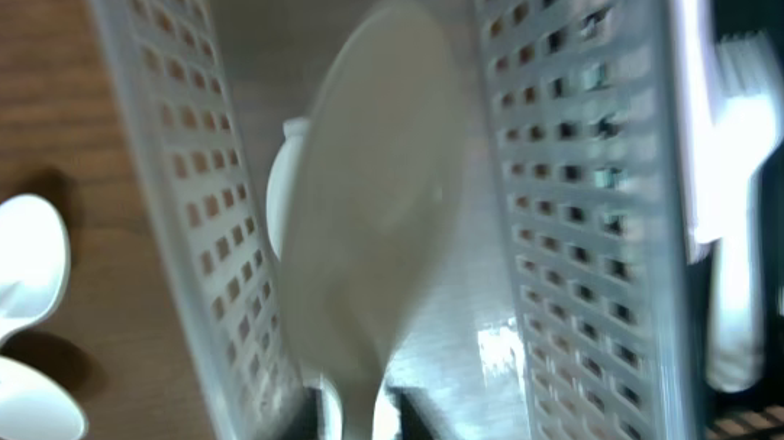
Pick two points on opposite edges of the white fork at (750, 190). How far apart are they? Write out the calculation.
Actual size ≈ 15.7 cm
Edges: (743, 389), (756, 34)
Size in the image = √((756 − 743)² + (389 − 34)²) = 355 px
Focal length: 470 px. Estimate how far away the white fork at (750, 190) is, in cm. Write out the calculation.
Distance from the camera = focal length × actual size / size in the image = 470 × 15.7 / 355 = 20.8 cm
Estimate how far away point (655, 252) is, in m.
0.126
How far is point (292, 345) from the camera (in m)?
0.209
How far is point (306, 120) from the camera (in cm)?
19.5
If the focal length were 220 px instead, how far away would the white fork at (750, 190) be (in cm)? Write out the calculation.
Distance from the camera = focal length × actual size / size in the image = 220 × 15.7 / 355 = 9.7 cm
